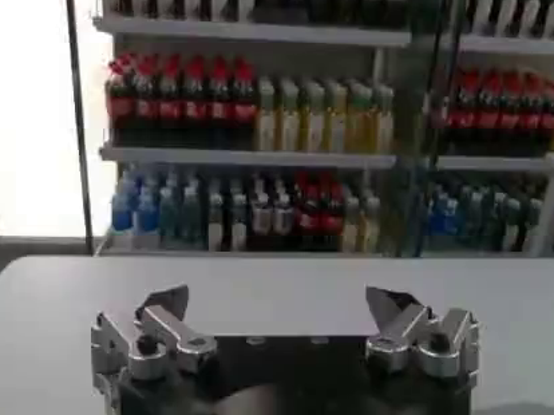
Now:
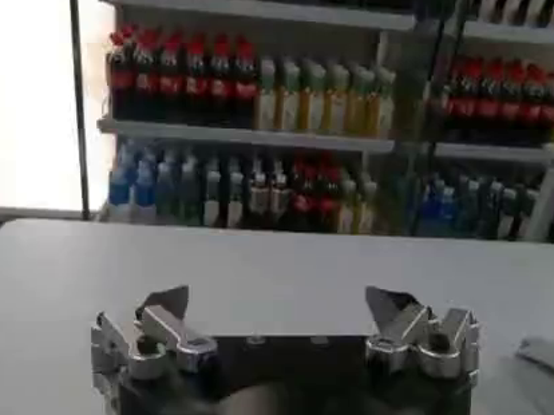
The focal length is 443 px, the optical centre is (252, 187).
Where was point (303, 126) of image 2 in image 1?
[303, 145]
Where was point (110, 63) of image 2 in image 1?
[109, 91]
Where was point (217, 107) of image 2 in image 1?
[217, 130]
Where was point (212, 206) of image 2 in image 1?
[215, 229]
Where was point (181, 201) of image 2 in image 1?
[185, 224]
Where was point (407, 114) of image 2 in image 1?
[407, 129]
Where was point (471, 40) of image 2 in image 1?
[467, 53]
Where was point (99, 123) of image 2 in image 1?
[100, 151]
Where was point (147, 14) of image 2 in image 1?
[146, 41]
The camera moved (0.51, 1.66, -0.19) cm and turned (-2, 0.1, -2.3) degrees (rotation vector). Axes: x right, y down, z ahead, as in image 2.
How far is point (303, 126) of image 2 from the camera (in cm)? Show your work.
In image 1: (303, 145)
Lens distortion: small
With the camera's turn undone = (303, 145) rotated by (2, -0.1, 2.3) degrees = (304, 131)
Disparity in y = 131 - 126 = 5 px, too small to triangulate
Depth ≈ 133.4 cm
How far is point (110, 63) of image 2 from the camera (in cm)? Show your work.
In image 1: (109, 91)
Lens distortion: small
With the camera's turn undone = (109, 91) rotated by (2, -0.1, 2.3) degrees = (111, 69)
Disparity in y = 69 - 63 = 6 px, too small to triangulate
Depth ≈ 123.9 cm
